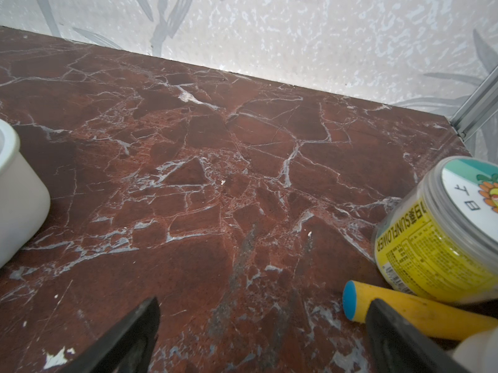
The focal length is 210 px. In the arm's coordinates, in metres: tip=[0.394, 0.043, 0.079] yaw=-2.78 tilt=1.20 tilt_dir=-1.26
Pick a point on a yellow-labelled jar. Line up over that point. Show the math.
Yellow-labelled jar: at (473, 225)
Going straight down, the gripper lands at: (250, 336)
Error right in the image: about 0.120 m
Error up in the image: about 0.040 m
Image right, in the arm's axes = (cos(yaw), sin(yaw)) = (cos(-2.78), sin(-2.78)) = (-0.935, -0.354)
Image up, in the arm's axes = (-sin(yaw), cos(yaw)) = (0.354, -0.935)
Move = error right * image right + error up * image up = 0.120 * (-0.935, -0.354) + 0.040 * (0.354, -0.935) = (-0.098, -0.080) m
Goal = tip + move = (0.394, 0.043) + (-0.098, -0.080) = (0.296, -0.037) m
Length of the move = sqrt((-0.098)^2 + (-0.080)^2) = 0.127 m
Lined up already (within 0.02 m)? 0.127 >= 0.02, so no
